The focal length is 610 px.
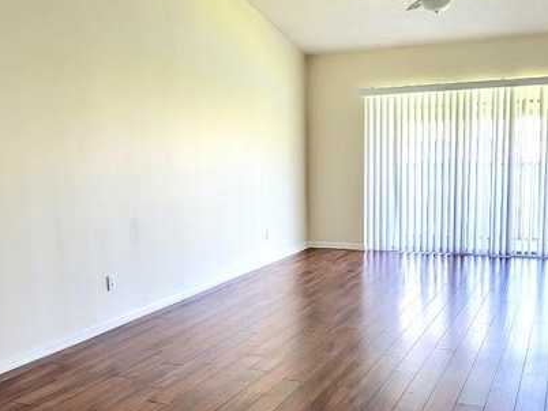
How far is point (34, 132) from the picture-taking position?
3.60 meters

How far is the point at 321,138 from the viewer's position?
8722 millimetres

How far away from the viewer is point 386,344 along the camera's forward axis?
387cm

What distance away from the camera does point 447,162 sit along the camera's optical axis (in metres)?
8.03

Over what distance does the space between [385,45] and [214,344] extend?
5516 millimetres

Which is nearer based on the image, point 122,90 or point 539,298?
point 122,90

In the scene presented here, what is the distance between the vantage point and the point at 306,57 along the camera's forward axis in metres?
8.69

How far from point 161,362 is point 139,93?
215cm

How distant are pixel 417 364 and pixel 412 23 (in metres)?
4.73

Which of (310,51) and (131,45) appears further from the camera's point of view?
(310,51)

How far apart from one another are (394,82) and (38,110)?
18.5 ft

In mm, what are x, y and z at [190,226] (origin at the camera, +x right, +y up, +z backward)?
(-755, -191, -5432)

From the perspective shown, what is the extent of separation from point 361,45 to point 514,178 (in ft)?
8.47

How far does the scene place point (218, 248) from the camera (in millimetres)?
5999

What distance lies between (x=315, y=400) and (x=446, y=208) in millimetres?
5579

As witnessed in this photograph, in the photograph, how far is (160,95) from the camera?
4950mm

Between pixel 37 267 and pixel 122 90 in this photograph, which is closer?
pixel 37 267

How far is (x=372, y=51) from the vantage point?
8361mm

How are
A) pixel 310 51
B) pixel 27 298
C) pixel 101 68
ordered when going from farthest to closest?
pixel 310 51 → pixel 101 68 → pixel 27 298

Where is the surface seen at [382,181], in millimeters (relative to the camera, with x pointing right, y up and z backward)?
(1460, 316, -8373)

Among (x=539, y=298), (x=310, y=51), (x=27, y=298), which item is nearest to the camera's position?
(x=27, y=298)

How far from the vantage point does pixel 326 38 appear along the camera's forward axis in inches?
310

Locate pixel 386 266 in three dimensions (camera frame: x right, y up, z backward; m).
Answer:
(1.29, -0.70, -7.06)
